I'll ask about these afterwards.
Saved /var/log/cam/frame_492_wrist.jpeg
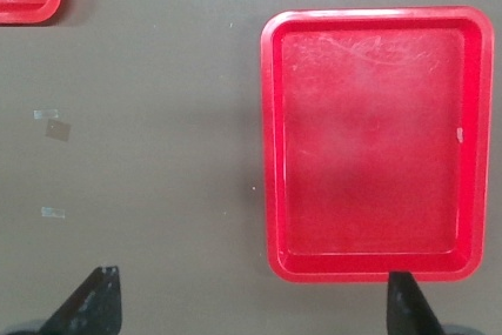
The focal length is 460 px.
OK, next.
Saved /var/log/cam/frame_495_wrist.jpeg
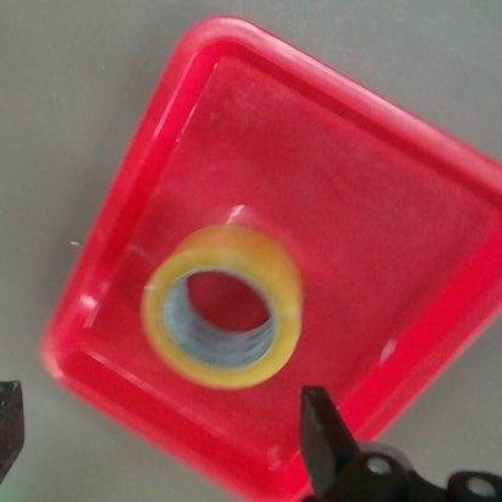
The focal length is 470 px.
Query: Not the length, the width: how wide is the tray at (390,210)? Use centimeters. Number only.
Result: 26.3
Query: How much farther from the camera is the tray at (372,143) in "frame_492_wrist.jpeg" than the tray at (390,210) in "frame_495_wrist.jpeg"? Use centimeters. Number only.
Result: 23.8
